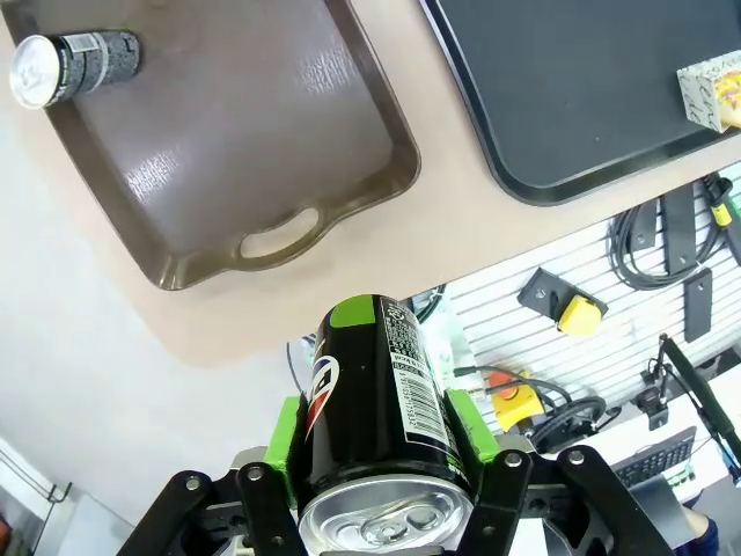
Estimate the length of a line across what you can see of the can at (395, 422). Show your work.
Physical size ≈ 4.2 cm
Edges: (307, 426), (448, 421)
Size in the image = √((448 − 307)² + (426 − 421)²) = 141 px
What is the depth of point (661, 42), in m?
0.27
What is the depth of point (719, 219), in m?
0.49
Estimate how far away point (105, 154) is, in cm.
32.5
